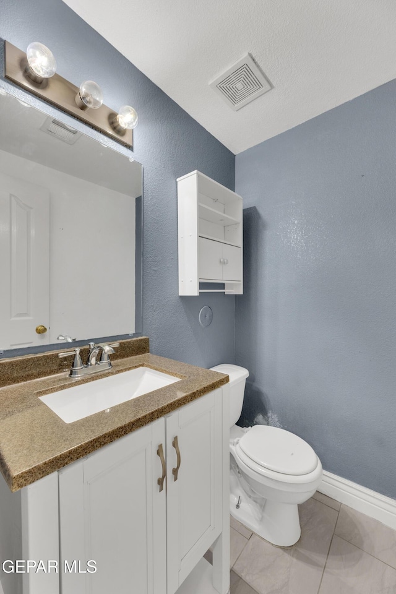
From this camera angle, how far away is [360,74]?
136cm

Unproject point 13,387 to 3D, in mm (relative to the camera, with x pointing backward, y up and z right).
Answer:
(-895, -319, -650)

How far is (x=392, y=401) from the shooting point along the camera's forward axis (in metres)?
1.40

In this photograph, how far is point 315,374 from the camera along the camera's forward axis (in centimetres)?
166

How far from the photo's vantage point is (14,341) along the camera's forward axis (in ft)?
3.07

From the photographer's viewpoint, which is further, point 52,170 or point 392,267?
point 392,267

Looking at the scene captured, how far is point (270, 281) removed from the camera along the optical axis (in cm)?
187

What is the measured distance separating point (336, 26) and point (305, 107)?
45 cm

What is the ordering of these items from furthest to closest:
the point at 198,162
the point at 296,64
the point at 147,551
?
1. the point at 198,162
2. the point at 296,64
3. the point at 147,551

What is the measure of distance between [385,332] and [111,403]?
1.47 m

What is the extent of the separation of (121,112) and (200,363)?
148 cm

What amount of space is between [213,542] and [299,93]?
2.31 metres

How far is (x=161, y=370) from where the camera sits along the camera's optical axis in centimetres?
111

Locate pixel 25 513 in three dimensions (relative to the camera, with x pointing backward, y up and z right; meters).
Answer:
(-0.49, -0.42, -0.33)

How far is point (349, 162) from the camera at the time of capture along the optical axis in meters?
1.54

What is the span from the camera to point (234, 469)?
1531 millimetres

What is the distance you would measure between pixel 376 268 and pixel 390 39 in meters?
1.08

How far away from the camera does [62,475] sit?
541 millimetres

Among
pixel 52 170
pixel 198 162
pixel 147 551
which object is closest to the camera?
pixel 147 551

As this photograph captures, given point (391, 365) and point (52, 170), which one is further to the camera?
point (391, 365)

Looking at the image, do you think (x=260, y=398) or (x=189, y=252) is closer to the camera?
(x=189, y=252)

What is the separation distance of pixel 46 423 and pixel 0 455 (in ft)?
0.42

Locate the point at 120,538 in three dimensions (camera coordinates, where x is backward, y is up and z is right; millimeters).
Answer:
(-663, -629, -203)
